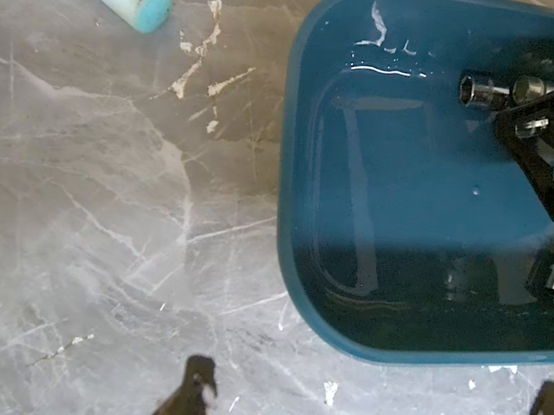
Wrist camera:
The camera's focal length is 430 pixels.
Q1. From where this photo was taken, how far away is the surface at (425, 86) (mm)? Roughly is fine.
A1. 246 mm

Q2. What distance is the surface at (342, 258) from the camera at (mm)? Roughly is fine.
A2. 235 mm

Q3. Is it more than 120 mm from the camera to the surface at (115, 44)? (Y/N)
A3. Y

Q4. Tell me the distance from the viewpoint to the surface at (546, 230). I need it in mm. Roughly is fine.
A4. 242 mm

